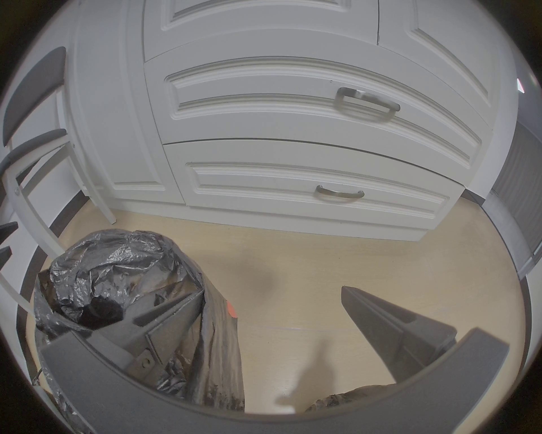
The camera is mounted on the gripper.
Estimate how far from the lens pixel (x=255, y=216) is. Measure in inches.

15.6 inches.

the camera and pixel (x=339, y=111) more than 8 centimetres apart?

Yes.

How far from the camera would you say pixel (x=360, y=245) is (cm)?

39.4 centimetres.

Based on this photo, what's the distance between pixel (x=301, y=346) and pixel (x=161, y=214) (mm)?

573 millimetres.

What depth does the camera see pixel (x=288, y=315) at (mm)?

276 millimetres.

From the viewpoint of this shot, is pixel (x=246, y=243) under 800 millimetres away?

Yes.

